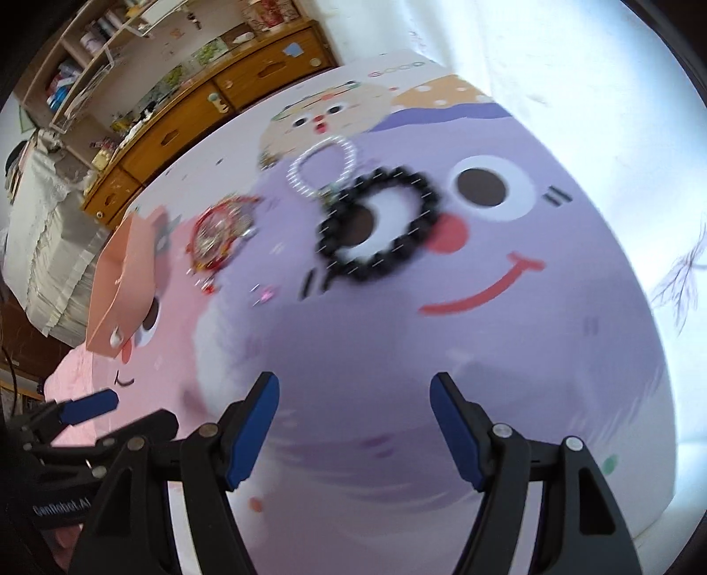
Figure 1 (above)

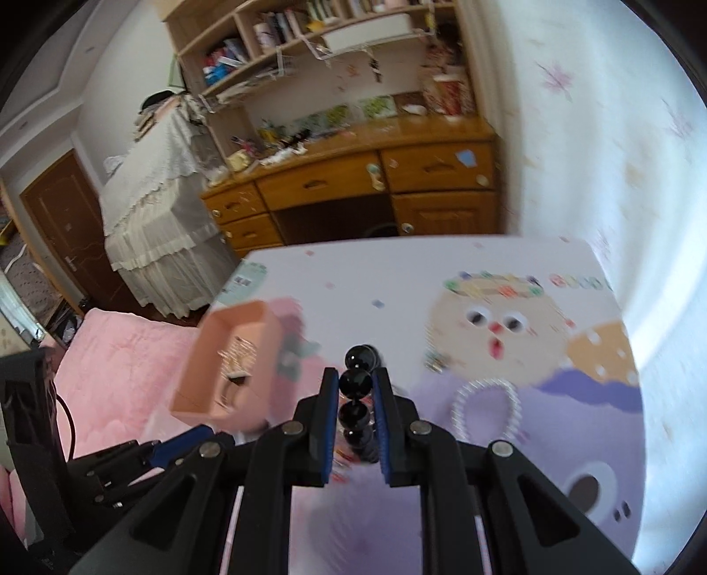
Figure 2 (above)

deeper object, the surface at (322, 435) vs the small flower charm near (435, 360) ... small flower charm near (435, 360)
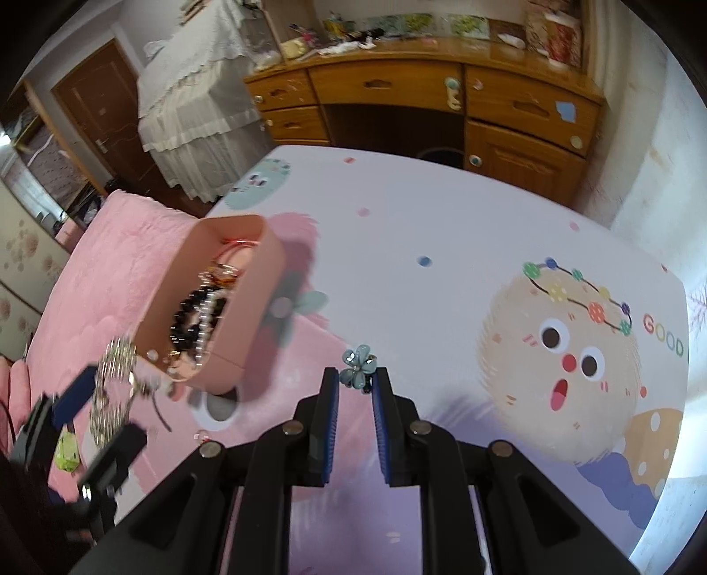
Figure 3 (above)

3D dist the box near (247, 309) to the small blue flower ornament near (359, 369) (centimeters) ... 13.7
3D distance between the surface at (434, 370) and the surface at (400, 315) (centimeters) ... 5.2
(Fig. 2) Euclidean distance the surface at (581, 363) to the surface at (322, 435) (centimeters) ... 28.8
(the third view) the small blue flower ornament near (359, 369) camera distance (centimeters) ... 12.8
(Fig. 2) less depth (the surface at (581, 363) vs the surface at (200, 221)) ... surface at (581, 363)
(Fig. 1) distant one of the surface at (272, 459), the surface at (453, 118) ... surface at (453, 118)
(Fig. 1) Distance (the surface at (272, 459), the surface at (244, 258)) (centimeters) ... 16.0
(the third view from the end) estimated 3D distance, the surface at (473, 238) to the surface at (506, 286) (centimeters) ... 3.8
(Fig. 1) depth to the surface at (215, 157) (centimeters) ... 31.8
